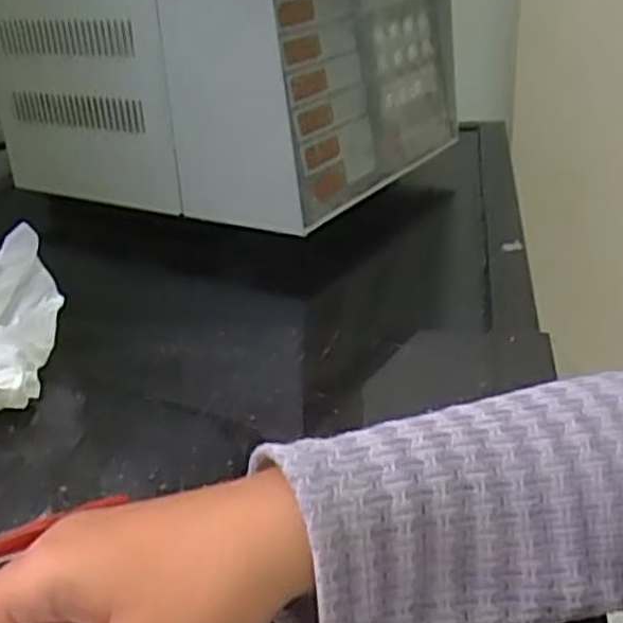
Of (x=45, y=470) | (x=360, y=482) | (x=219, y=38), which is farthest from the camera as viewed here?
(x=219, y=38)

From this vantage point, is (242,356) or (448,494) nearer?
(448,494)

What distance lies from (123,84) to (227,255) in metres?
0.171

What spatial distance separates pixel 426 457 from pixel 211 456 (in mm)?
161

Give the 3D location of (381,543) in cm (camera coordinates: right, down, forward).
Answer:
(2.2, 7.4, 25.4)

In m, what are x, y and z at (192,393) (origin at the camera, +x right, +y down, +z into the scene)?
(-0.068, 0.047, 0.452)

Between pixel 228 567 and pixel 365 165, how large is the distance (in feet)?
1.830

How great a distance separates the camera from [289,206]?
657mm

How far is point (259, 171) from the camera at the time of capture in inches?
26.32

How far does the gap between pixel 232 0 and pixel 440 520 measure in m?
0.467

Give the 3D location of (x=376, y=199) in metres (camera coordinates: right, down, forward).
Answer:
(0.061, -0.105, 0.769)

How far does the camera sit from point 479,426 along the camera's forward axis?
0.289 metres

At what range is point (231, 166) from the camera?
67.9 centimetres

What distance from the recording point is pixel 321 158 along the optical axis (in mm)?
685

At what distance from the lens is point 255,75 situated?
63.2 cm

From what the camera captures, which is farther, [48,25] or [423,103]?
[423,103]

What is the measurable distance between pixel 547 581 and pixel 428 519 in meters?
0.050

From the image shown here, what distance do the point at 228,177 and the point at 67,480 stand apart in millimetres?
355

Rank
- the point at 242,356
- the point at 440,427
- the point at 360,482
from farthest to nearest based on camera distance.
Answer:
the point at 242,356
the point at 440,427
the point at 360,482

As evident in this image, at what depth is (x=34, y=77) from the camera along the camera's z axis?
743 mm

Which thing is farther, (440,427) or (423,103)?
(423,103)

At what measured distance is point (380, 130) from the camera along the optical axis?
776 millimetres

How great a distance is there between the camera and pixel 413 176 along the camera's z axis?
827 mm
